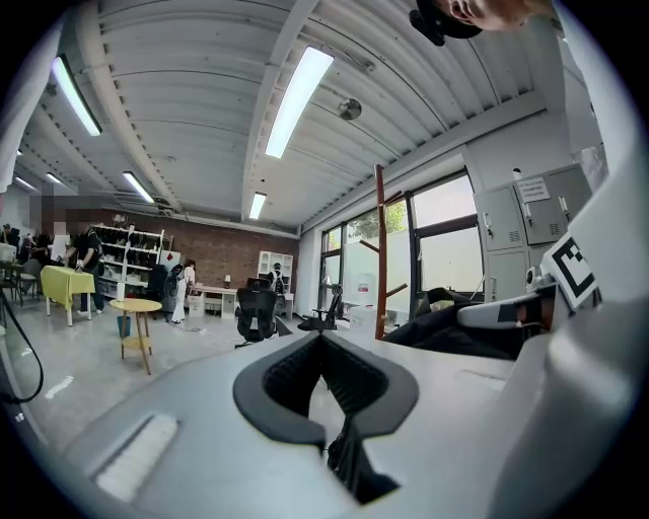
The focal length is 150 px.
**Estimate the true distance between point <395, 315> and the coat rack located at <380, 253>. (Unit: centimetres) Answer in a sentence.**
That's roughly 211 centimetres.

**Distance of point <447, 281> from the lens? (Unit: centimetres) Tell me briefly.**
Close to 159 centimetres.

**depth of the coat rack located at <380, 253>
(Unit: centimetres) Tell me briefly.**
59 centimetres, roughly.

